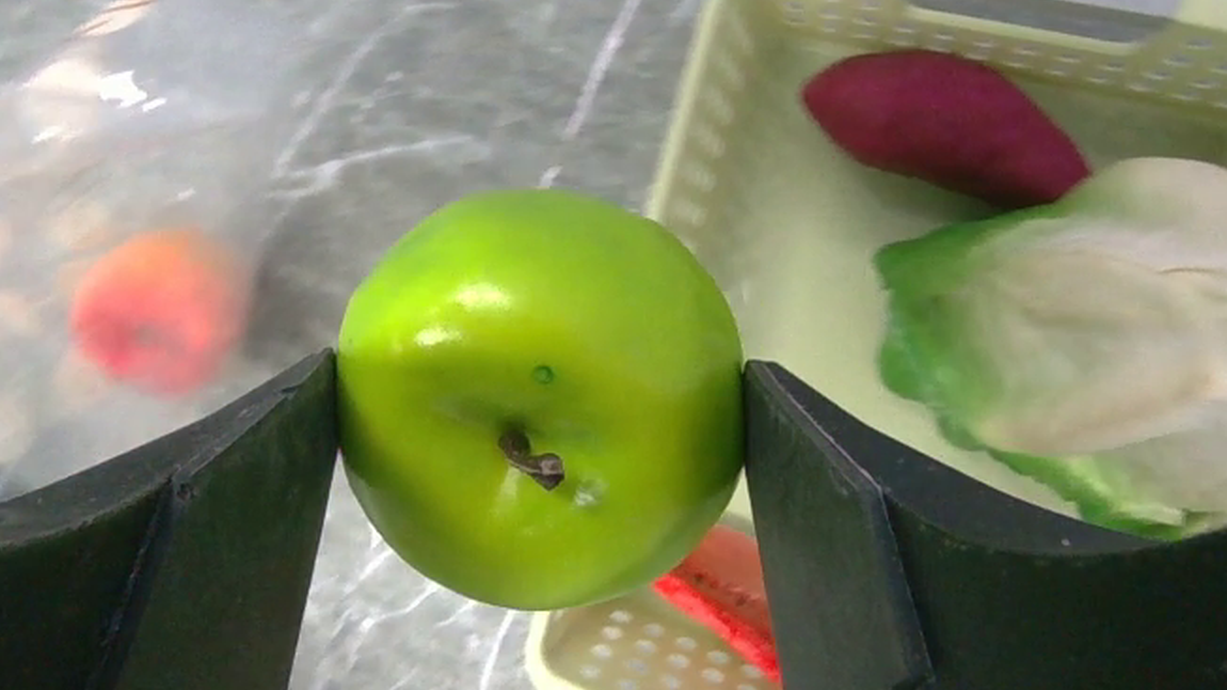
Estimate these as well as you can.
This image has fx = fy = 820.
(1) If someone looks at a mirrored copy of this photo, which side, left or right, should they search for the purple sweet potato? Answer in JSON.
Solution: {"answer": "left"}
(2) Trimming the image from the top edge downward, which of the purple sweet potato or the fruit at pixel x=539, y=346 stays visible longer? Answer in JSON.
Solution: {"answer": "the fruit"}
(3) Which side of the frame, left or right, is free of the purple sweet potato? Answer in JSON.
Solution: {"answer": "left"}
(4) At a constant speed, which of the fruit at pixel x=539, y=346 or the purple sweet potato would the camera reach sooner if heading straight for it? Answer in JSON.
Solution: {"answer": "the fruit"}
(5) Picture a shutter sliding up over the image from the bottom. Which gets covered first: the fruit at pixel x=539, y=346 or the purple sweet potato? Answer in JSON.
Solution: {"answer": "the fruit"}
